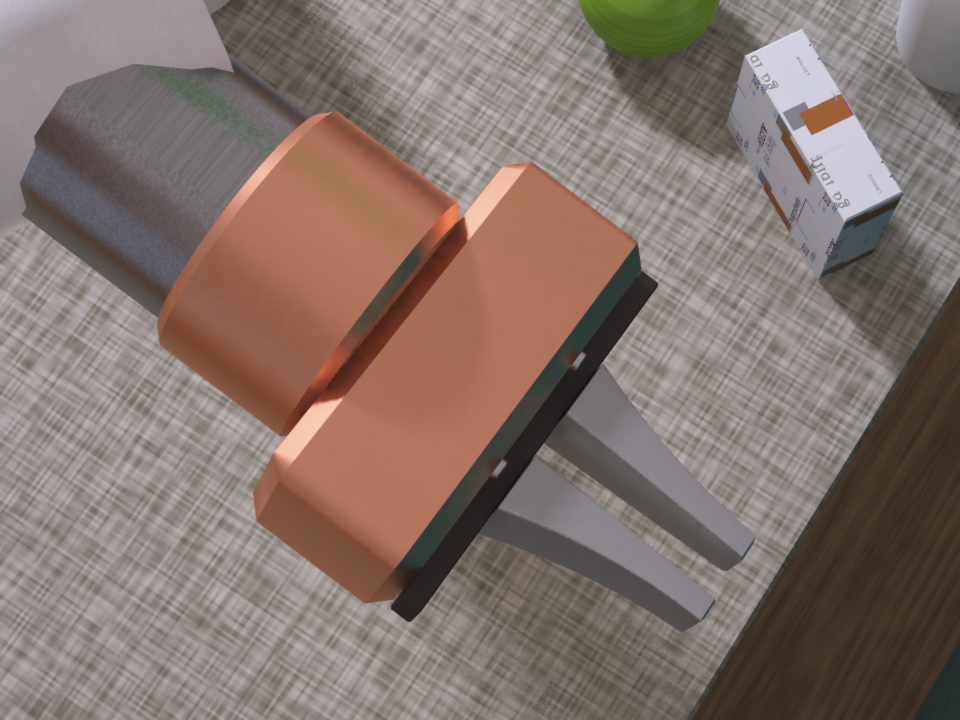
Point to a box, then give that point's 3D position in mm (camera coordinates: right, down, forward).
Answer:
(811, 154), at (135, -84, 830)

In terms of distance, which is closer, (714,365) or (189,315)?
(189,315)

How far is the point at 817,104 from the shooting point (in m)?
0.837

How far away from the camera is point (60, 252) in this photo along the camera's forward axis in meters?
0.896

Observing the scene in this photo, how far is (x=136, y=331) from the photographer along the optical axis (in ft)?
2.903

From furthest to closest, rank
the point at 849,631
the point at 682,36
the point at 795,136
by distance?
the point at 849,631 > the point at 682,36 > the point at 795,136

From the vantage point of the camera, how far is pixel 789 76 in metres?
0.841

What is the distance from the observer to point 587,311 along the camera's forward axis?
1.573ft

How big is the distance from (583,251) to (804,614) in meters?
1.085

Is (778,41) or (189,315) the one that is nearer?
(189,315)

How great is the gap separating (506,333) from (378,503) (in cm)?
5.2

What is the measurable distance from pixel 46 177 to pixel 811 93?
17.60 inches

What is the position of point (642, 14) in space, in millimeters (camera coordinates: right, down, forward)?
(70, -148, 875)

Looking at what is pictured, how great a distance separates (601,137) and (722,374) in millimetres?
121

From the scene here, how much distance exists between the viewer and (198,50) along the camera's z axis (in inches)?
18.32

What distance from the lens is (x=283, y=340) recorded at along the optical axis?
0.456 meters

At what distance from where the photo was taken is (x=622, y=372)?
2.882 ft

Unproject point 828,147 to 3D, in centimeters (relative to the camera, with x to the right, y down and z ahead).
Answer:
(14.2, -8.7, 83.1)
